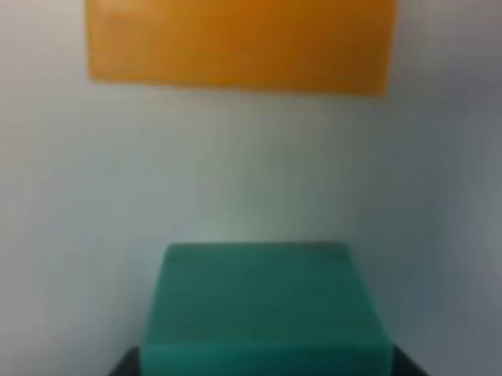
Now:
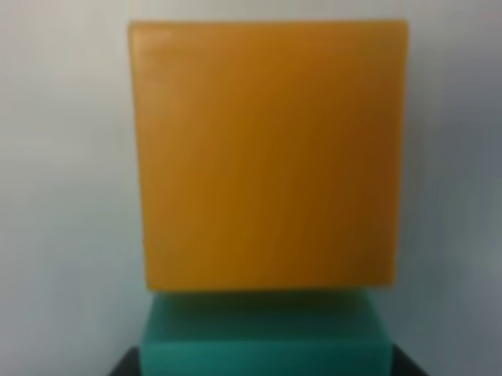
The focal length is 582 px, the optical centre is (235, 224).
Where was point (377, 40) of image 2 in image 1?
out of view
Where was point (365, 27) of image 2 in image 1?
out of view
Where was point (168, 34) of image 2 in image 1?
out of view
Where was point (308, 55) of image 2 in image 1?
out of view
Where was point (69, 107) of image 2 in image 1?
out of view
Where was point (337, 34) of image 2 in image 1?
out of view
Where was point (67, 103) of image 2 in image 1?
out of view
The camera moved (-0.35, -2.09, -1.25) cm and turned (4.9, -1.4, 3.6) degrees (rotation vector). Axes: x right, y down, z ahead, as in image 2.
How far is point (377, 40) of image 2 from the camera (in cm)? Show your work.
Match in image 1: out of view, so can't triangulate
Estimated depth ≈ 8.3 cm
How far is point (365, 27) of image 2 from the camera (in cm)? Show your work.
Match in image 1: out of view, so can't triangulate
Estimated depth ≈ 8.3 cm
